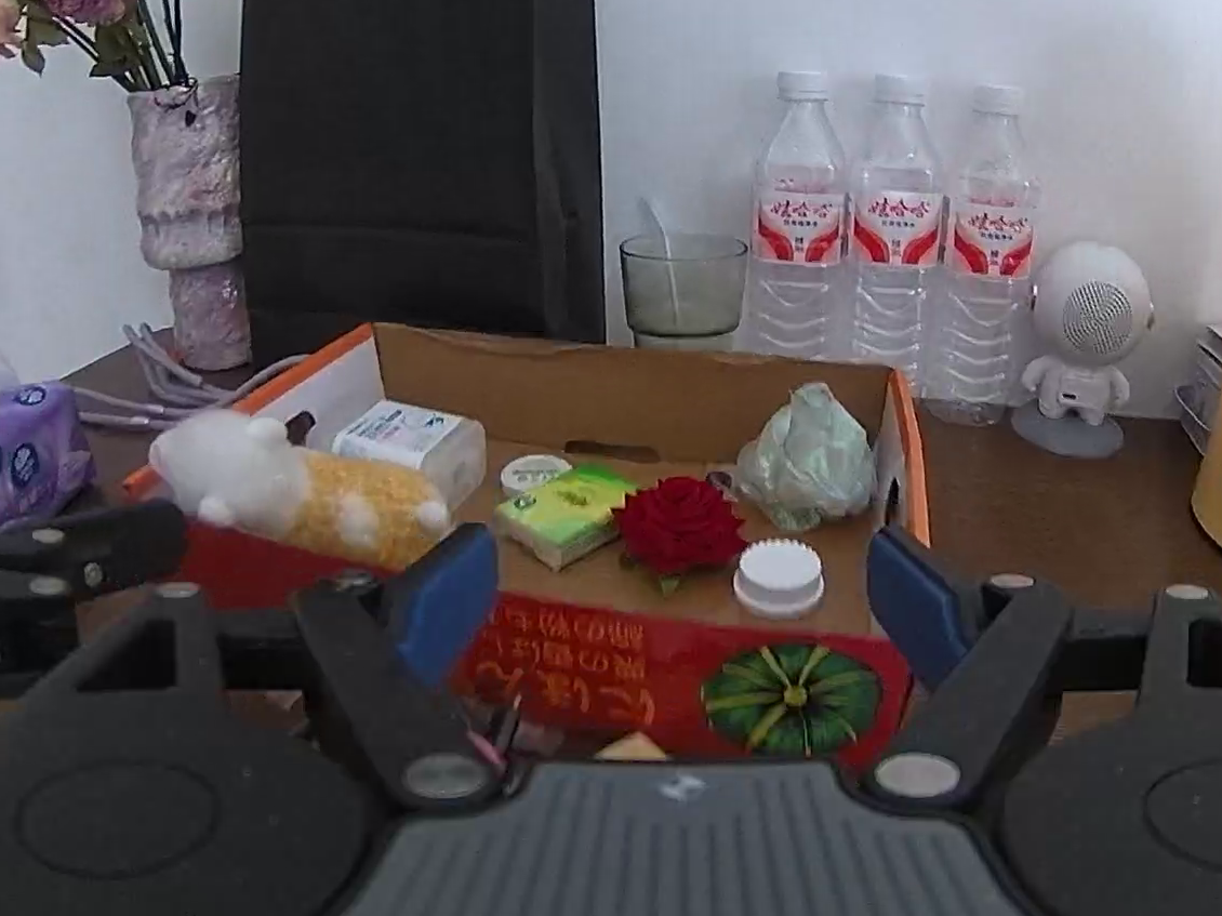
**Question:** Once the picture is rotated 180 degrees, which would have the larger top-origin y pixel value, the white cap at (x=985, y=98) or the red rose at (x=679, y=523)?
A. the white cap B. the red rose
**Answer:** A.

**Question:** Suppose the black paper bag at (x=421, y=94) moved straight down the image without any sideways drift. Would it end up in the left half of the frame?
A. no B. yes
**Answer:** B.

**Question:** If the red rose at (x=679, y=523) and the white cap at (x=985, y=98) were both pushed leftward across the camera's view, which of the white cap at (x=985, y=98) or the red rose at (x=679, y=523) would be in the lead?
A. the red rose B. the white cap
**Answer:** A.

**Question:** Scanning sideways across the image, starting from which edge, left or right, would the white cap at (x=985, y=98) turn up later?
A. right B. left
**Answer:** B.

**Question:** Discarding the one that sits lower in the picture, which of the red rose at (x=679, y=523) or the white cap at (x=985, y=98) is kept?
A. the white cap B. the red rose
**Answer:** A.

